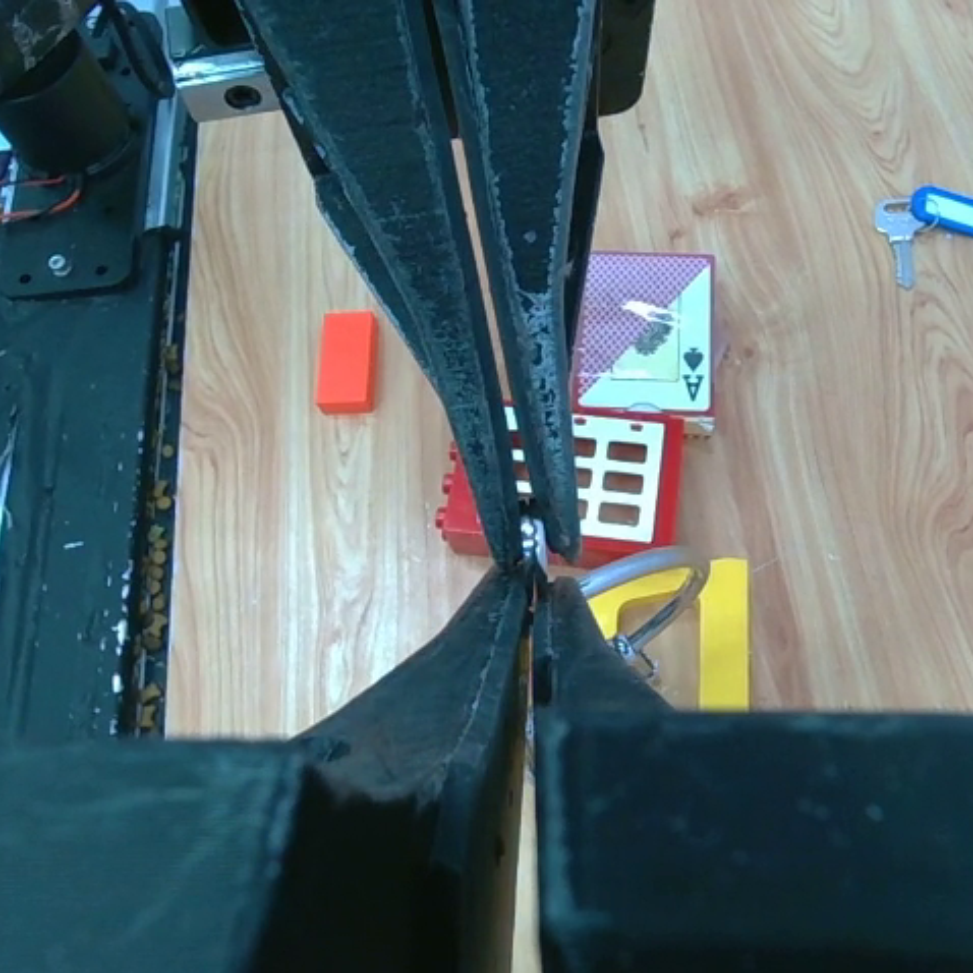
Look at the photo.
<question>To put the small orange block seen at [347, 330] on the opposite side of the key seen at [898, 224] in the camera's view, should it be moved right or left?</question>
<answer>right</answer>
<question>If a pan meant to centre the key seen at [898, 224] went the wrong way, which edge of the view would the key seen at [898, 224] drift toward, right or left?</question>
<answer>right</answer>
